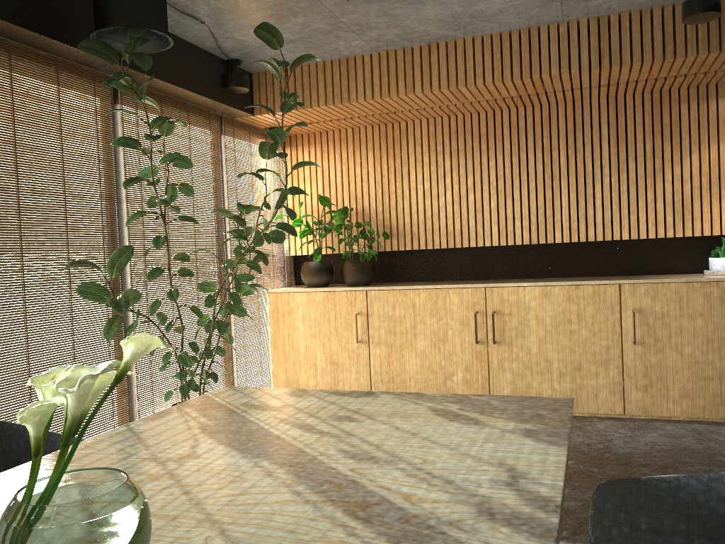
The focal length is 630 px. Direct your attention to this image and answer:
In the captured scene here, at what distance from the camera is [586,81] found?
5.61m

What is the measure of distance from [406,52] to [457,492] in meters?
4.79

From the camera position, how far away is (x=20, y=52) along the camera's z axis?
4.04m

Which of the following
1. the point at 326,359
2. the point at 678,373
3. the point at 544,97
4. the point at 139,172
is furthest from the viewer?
the point at 326,359

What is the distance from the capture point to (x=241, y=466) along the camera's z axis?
208 centimetres

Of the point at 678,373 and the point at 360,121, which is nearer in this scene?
the point at 678,373

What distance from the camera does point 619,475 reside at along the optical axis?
171 inches

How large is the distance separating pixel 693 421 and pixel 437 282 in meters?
2.71

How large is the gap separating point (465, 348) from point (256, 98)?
3.27m

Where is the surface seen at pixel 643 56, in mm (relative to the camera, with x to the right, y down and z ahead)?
(2300, -1767, 5145)

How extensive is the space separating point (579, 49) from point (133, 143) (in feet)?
13.3

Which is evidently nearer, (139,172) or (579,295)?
(139,172)

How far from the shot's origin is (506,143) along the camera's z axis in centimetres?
660

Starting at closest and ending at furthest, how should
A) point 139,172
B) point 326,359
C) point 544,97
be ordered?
point 139,172 < point 544,97 < point 326,359

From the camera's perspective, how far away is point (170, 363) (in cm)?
500

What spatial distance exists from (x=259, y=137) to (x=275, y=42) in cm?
247

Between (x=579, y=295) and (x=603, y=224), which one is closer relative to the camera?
(x=579, y=295)

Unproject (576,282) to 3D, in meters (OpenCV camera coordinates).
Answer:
(1.99, 0.10, 5.84)

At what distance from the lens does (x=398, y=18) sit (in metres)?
5.06

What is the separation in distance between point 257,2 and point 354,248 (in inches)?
126

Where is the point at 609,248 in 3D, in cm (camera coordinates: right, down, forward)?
(256, -25, 649)

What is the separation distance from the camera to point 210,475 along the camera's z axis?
2.01 metres

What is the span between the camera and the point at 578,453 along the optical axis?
15.9 feet
